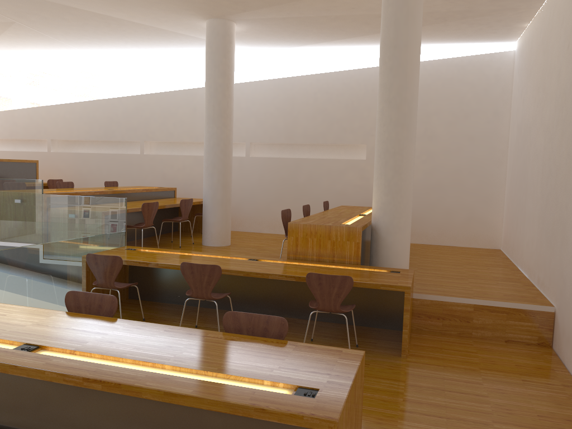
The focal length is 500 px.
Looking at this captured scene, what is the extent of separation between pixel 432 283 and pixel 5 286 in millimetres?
4076

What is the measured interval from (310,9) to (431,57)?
273 centimetres

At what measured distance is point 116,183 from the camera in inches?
354

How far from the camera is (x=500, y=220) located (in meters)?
7.93

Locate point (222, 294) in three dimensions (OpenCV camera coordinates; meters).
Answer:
(-0.58, 0.73, 4.49)

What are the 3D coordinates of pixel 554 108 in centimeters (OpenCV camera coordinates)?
(267, -105, 492)

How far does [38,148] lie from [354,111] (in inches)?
269

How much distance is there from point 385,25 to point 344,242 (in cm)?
231

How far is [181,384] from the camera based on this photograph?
6.77 feet

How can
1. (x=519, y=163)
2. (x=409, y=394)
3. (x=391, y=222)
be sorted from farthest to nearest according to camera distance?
1. (x=519, y=163)
2. (x=391, y=222)
3. (x=409, y=394)

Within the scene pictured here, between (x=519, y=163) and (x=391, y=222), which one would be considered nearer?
(x=391, y=222)

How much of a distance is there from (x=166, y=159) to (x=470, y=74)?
18.4 feet

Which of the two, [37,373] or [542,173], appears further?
[542,173]

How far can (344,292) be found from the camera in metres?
3.96

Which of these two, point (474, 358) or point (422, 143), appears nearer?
point (474, 358)

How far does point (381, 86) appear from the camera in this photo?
206 inches

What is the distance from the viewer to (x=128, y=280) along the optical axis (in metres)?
5.64

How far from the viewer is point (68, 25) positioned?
7.97 metres

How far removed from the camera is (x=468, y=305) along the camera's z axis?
4651 millimetres

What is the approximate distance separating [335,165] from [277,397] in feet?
22.6

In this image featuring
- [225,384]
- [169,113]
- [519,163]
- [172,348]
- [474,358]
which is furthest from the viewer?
[169,113]

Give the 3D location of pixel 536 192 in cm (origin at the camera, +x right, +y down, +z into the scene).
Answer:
(281, -24, 555)

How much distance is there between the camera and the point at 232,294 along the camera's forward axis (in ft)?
17.4
